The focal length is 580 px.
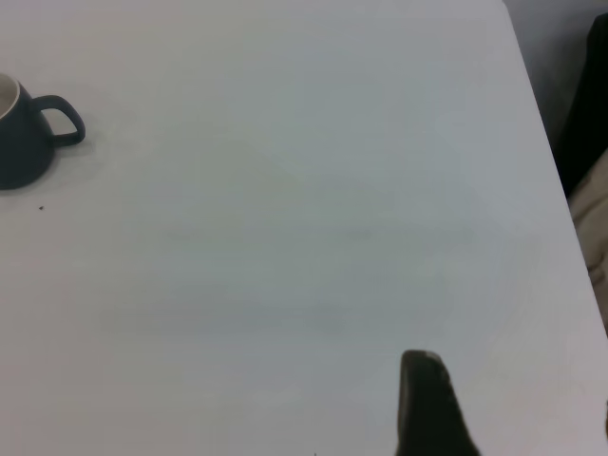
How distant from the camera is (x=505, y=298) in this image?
51.7cm

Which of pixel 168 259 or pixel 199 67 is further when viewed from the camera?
pixel 199 67

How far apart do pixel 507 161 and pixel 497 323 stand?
0.598 feet

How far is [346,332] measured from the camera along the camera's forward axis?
1.636ft

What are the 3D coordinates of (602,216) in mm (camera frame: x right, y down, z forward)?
(346, -19, 663)

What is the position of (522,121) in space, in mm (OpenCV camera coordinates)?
(238, -120, 622)

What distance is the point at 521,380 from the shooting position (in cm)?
47.9

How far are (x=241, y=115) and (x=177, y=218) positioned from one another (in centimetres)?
14.3

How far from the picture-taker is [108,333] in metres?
0.50

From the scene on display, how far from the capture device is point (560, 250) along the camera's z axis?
21.36 inches

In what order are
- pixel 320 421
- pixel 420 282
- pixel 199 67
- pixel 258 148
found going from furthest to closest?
pixel 199 67, pixel 258 148, pixel 420 282, pixel 320 421

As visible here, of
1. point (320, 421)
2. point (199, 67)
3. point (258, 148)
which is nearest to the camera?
point (320, 421)

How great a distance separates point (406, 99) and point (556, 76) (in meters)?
0.50

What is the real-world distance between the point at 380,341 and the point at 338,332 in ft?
0.12

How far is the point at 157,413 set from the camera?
462 millimetres

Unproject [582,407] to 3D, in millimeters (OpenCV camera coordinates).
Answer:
(228, 140, 469)

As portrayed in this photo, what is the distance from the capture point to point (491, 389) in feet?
1.56

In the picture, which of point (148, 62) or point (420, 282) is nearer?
point (420, 282)

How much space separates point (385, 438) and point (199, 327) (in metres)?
0.18

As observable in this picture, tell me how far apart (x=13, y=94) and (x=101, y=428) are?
32.1 cm

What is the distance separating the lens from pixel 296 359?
0.48 m

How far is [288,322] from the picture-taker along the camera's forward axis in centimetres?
50.2

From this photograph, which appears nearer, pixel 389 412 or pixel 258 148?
pixel 389 412
